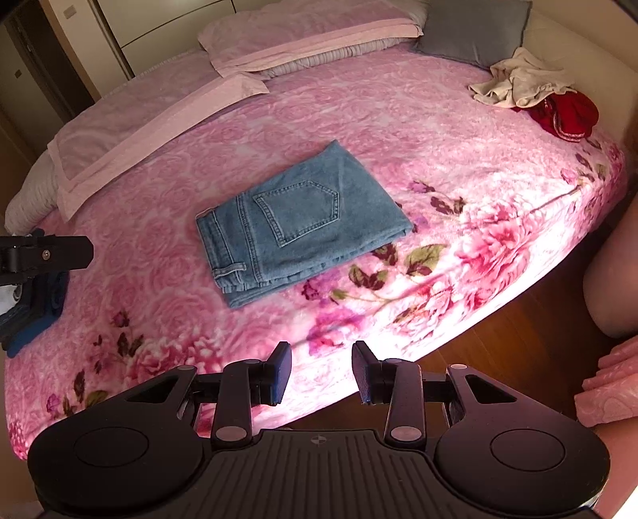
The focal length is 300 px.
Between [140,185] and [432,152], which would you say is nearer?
[432,152]

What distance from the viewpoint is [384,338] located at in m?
0.47

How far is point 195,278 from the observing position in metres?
0.51

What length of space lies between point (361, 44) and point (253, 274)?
0.96 m

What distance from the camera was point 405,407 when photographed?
6.8 cm

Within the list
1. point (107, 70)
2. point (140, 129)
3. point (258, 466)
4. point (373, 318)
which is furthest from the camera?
point (107, 70)

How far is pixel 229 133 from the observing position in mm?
733

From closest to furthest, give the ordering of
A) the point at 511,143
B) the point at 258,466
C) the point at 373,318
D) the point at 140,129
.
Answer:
1. the point at 258,466
2. the point at 373,318
3. the point at 511,143
4. the point at 140,129

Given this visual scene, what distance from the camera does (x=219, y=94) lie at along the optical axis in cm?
73.0

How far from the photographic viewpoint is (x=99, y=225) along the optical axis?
2.167 feet

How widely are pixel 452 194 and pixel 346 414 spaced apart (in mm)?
657

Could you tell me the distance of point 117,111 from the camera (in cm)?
67.6

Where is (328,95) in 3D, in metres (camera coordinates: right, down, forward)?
(0.027, -0.535, 0.759)

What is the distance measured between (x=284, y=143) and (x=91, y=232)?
1.943 feet

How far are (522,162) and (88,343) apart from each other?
1.01m

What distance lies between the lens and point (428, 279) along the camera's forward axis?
1.438ft

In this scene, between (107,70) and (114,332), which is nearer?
(114,332)

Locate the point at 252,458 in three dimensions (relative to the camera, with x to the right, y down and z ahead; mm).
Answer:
(-13, 35, 50)

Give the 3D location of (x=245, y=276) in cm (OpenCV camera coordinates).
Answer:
(-11.1, -0.2, 43.4)

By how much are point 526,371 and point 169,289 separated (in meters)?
1.04

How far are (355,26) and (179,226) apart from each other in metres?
0.88

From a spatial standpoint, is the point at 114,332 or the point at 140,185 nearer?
the point at 114,332

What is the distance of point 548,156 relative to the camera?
1.697 ft
